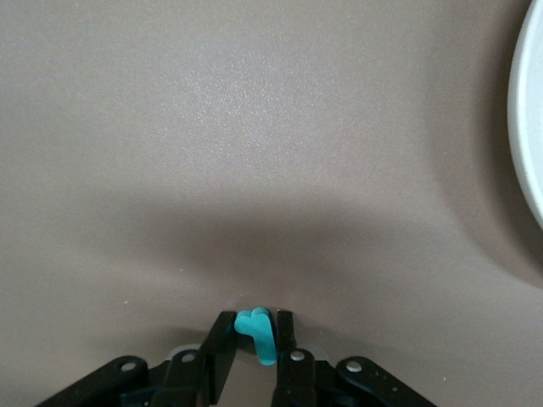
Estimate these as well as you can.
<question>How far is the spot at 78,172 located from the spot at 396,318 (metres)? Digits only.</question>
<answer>0.163</answer>
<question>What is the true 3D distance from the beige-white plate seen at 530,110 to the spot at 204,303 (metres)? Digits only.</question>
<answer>0.163</answer>
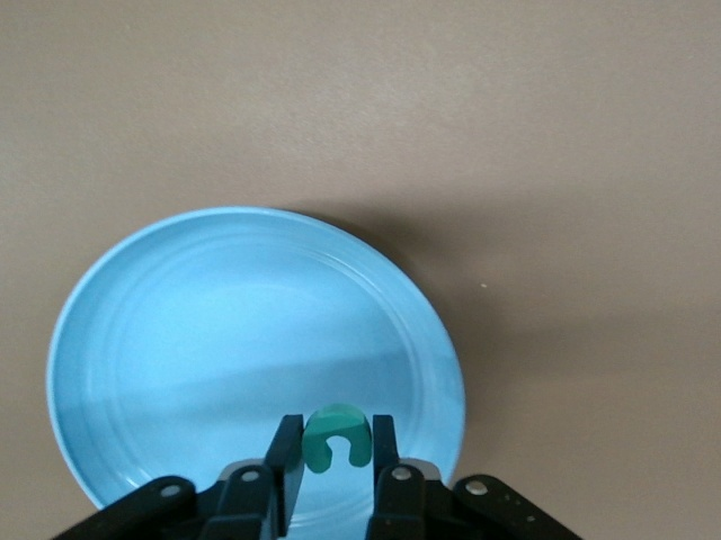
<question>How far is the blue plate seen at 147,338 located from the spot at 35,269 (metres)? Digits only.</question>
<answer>0.066</answer>
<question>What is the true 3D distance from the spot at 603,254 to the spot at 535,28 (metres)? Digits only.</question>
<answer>0.107</answer>
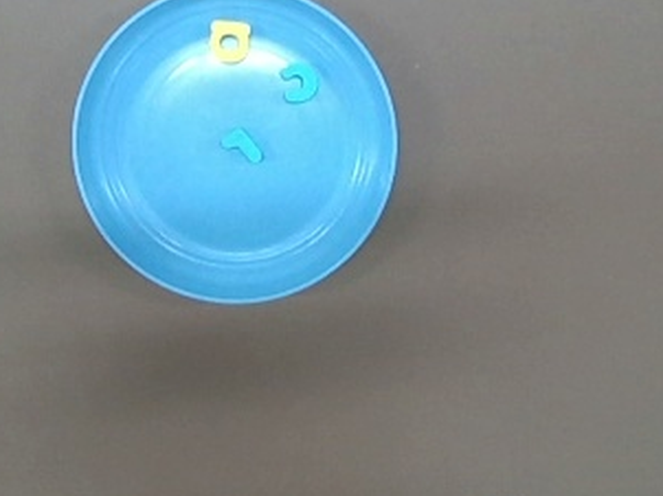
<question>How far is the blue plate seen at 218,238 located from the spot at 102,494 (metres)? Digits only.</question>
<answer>0.197</answer>
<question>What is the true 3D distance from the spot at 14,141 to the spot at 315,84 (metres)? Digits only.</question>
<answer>0.192</answer>
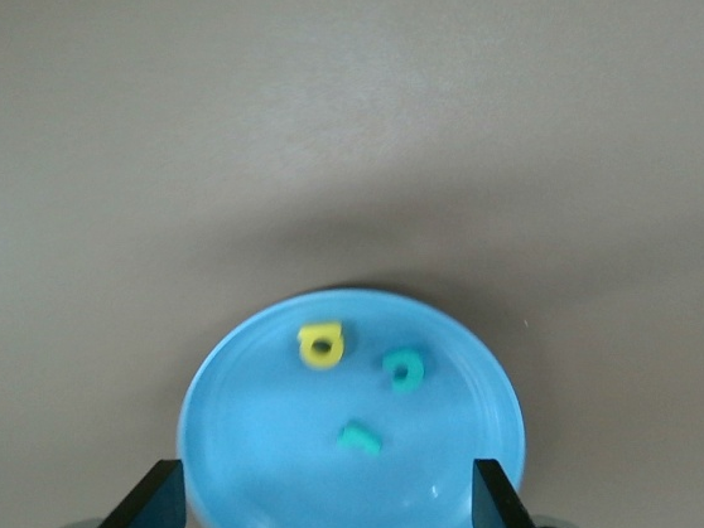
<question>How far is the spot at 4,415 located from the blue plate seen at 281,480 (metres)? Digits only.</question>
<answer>0.174</answer>
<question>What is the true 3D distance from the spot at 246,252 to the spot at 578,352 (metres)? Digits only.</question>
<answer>0.199</answer>
